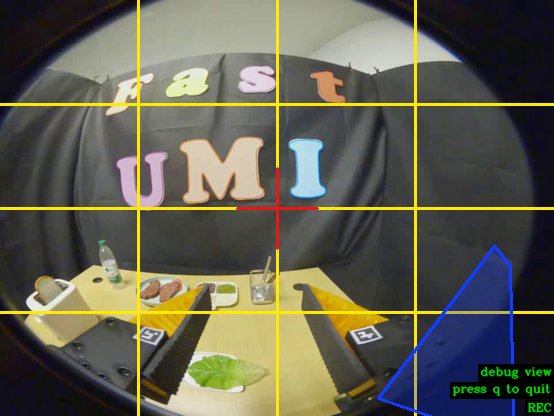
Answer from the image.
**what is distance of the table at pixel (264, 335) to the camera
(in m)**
0.395 m.

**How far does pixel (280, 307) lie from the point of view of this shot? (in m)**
0.539 m.

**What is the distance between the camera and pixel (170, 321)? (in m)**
0.074 m.

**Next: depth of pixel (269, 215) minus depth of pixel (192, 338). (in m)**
0.748 m.

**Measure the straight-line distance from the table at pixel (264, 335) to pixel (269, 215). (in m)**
0.551 m.

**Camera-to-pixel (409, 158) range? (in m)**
0.688 m.

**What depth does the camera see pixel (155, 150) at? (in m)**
0.694 m.

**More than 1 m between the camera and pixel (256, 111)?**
Nope.

